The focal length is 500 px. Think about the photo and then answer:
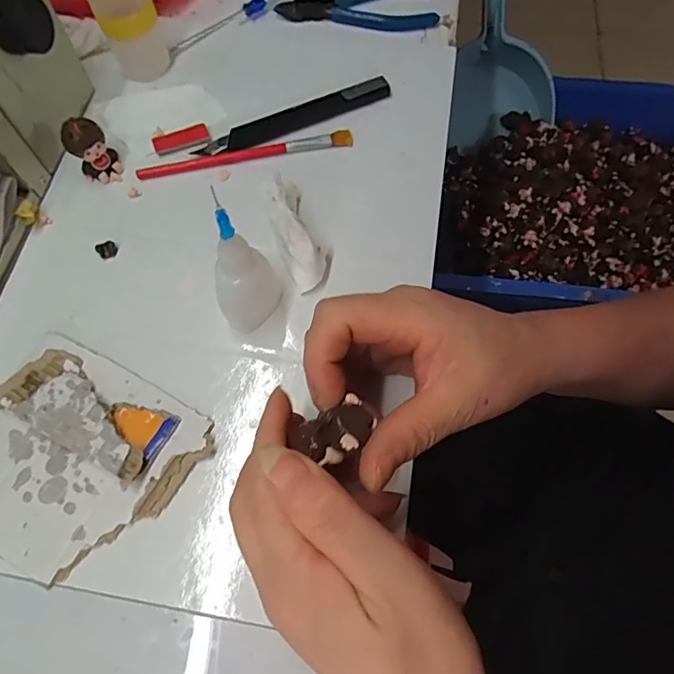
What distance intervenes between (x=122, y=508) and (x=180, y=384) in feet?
0.22

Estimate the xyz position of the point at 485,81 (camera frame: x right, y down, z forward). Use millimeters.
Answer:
(223, -384, 757)

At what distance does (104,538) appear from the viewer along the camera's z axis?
24.5 cm

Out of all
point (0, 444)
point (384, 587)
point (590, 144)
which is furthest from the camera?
point (590, 144)

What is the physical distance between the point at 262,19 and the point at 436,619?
0.43 m

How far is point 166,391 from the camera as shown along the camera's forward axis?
0.904 ft

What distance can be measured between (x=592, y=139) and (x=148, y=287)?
750 millimetres

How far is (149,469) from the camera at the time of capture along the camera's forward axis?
25.4 centimetres

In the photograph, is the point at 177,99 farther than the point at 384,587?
Yes

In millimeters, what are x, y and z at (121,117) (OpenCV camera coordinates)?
(-150, -153, 349)

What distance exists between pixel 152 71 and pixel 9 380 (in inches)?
9.51

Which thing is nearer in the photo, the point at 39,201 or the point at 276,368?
the point at 276,368

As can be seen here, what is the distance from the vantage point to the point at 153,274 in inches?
12.00

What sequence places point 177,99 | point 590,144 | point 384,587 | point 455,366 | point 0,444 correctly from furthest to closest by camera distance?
1. point 590,144
2. point 177,99
3. point 0,444
4. point 455,366
5. point 384,587

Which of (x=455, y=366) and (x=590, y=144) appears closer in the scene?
(x=455, y=366)

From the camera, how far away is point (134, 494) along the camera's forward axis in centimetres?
25.2

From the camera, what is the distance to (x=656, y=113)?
2.511ft

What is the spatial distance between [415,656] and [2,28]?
35.5 centimetres

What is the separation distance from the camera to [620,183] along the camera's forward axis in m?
0.74

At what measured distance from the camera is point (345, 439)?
0.20 m

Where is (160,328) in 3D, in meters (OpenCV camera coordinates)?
(-0.102, -0.005, 0.290)

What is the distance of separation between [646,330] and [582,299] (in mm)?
363

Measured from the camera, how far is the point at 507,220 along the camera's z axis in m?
0.69
